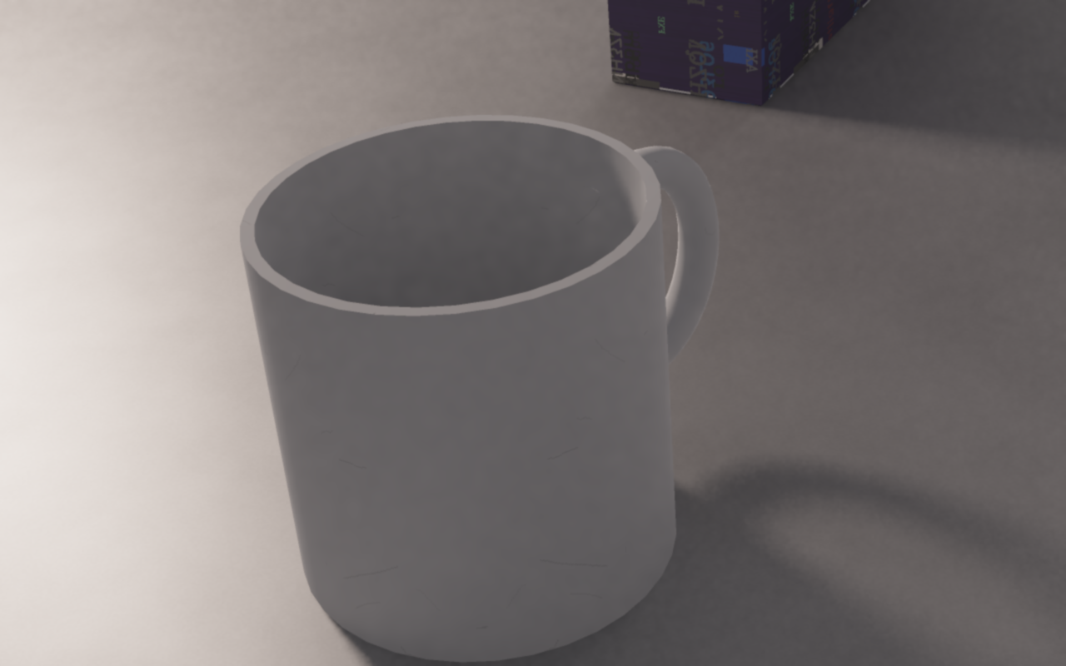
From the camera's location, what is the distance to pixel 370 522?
352 mm

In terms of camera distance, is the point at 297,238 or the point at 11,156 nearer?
the point at 297,238

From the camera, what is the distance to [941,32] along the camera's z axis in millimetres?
629

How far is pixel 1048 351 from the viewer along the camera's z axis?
0.448 metres

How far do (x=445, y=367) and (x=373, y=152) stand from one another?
8.2 cm

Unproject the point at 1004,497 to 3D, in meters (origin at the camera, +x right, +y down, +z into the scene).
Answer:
(0.109, 0.038, 0.398)

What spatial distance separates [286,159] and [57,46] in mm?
160

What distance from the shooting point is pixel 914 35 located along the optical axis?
0.629m

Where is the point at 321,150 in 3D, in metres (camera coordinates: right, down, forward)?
(-0.047, -0.041, 0.384)

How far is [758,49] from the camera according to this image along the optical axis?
1.891 feet

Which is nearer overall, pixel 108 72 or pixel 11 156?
pixel 11 156

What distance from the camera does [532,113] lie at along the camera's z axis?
0.598 m

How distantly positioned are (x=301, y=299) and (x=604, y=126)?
0.272m

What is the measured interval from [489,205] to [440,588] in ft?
0.313

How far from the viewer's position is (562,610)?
1.190ft

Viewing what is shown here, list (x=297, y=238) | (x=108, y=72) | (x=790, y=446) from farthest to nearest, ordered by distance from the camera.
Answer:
1. (x=108, y=72)
2. (x=790, y=446)
3. (x=297, y=238)

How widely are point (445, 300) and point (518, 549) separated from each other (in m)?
0.085

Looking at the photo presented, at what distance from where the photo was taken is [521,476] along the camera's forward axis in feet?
1.121

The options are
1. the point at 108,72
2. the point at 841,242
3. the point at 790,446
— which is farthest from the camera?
the point at 108,72

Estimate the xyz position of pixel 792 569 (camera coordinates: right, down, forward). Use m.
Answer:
(0.058, 0.053, 0.383)

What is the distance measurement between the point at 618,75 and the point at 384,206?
0.759ft

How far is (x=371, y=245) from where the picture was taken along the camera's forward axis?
401 mm
